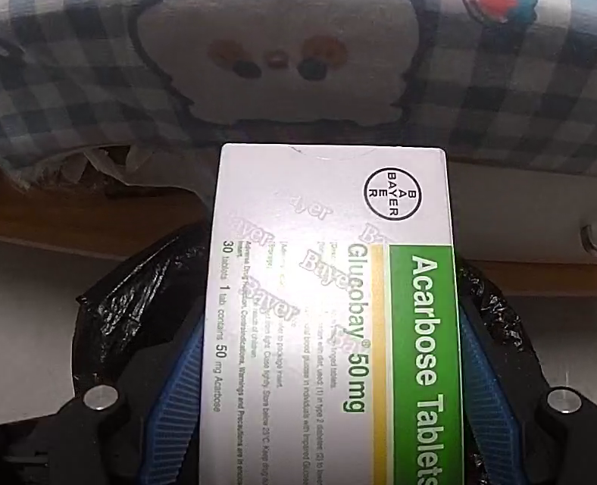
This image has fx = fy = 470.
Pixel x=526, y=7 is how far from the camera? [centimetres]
12.3 centimetres
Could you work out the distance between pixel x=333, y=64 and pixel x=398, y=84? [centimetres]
2.5 centimetres
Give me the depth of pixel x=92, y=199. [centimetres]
44.9 centimetres
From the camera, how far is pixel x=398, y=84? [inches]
6.3 inches
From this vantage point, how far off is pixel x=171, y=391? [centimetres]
8.5 centimetres
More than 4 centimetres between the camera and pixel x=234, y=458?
yes
